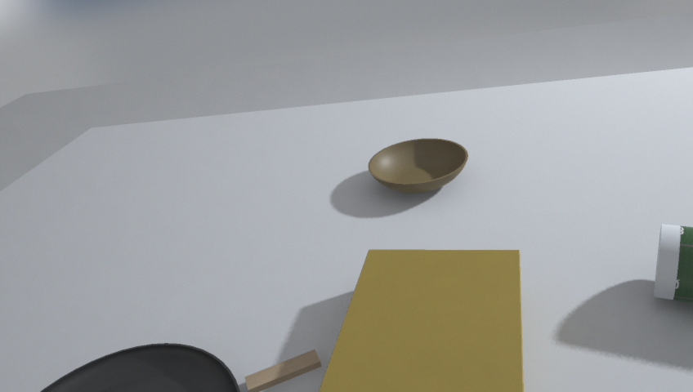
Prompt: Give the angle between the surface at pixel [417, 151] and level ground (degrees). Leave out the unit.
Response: 50

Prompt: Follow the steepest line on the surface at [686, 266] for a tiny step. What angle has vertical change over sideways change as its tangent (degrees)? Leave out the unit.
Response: 58

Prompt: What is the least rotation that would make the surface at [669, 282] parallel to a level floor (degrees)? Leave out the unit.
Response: 86

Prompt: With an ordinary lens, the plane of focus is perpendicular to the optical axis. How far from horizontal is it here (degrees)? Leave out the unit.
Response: 61

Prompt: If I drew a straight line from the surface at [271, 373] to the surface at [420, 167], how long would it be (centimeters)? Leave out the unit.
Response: 42.0

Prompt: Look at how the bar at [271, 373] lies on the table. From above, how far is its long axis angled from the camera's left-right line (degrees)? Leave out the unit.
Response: 20

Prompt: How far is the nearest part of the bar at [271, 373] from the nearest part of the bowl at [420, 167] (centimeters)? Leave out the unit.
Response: 27.7

